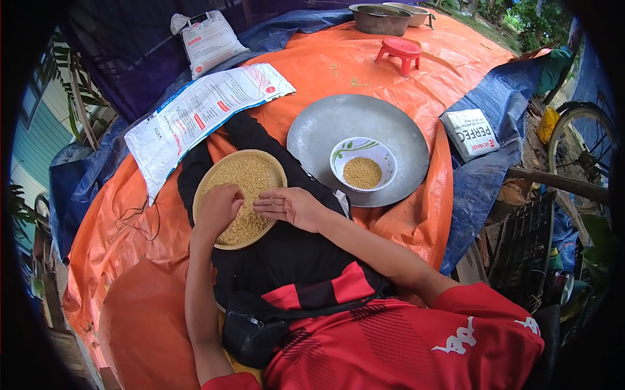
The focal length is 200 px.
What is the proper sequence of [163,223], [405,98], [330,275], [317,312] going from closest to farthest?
[317,312], [330,275], [163,223], [405,98]

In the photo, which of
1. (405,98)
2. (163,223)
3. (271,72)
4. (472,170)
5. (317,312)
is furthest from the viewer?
(271,72)

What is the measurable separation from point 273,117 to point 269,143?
27.2 centimetres

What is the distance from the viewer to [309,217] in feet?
1.190

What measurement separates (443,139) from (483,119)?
0.984 feet

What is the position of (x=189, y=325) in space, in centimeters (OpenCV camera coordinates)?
(-24.5, 25.9, 24.9)

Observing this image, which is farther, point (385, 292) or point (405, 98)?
point (405, 98)

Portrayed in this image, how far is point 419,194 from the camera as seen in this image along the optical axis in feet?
1.782

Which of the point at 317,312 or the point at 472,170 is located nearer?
the point at 317,312

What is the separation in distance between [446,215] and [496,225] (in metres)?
0.310

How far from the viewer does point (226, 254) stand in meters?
0.418

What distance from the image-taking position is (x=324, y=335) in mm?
231

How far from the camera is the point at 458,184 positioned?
19.07 inches

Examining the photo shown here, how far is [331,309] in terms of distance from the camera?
29.5cm

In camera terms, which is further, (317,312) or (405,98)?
(405,98)

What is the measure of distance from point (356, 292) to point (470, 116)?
81.7 cm

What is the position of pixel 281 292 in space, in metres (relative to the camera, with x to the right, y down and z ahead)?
(-0.067, 0.184, 0.313)

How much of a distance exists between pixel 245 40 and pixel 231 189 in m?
1.355

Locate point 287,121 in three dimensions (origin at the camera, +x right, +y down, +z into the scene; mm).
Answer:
(-125, -263, 745)

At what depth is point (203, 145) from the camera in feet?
2.259

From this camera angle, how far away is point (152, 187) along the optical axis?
644 mm

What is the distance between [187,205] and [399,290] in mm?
609

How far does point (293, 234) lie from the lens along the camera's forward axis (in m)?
0.387
